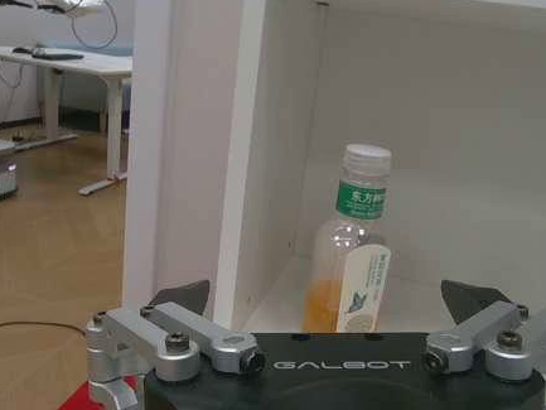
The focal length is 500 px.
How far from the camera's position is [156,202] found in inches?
28.87

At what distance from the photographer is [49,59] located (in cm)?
308.5

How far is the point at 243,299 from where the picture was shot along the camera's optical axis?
490 millimetres

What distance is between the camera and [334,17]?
0.59 meters

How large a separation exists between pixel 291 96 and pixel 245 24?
0.14 m

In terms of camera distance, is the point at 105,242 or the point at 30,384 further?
the point at 105,242

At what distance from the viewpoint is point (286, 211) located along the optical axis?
23.61 inches

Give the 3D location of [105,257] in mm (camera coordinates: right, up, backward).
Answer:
(-739, -230, -2251)

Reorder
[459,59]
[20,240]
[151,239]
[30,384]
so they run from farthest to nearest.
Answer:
[20,240] > [30,384] > [151,239] > [459,59]

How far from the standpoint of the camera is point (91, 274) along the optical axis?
211.0 cm

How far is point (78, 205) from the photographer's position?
2794mm

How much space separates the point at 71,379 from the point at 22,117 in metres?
3.22

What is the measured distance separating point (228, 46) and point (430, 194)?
1.071ft

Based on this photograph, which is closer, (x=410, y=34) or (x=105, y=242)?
(x=410, y=34)

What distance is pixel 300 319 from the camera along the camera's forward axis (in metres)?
0.54

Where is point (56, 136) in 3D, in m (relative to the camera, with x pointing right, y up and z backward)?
(-1.689, 0.538, -3.927)

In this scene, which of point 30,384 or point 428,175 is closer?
point 428,175

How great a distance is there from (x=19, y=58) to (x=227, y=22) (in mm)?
2822

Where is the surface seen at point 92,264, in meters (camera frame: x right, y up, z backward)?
(-0.773, -0.251, -2.191)

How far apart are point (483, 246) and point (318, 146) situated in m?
0.24

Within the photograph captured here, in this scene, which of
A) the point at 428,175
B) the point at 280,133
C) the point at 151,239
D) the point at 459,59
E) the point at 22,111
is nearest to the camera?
the point at 280,133

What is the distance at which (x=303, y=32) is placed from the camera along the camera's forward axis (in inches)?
19.67

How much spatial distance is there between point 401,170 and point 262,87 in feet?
0.90
